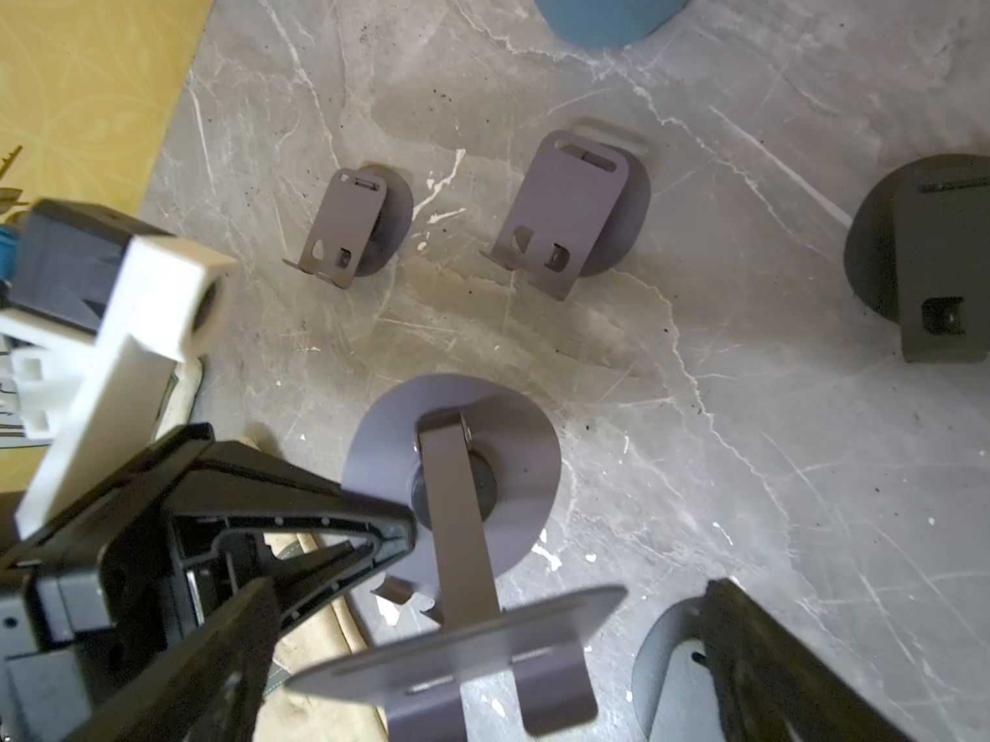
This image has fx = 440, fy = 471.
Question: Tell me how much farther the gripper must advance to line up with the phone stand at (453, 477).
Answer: 4.6 cm forward.

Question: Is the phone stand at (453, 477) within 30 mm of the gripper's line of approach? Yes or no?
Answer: Yes

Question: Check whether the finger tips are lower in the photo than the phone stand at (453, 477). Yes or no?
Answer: Yes.

